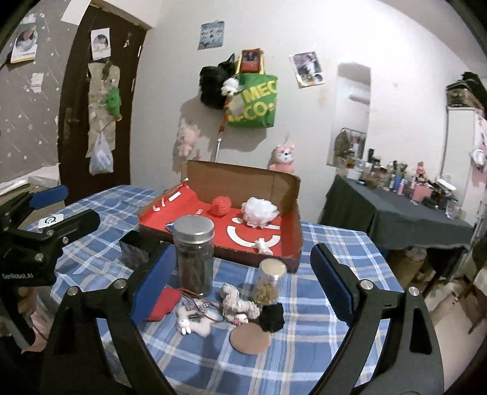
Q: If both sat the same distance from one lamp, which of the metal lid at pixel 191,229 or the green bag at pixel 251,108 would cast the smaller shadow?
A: the metal lid
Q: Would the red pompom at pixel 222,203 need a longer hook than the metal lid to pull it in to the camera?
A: yes
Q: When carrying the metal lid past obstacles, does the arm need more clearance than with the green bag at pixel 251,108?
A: no
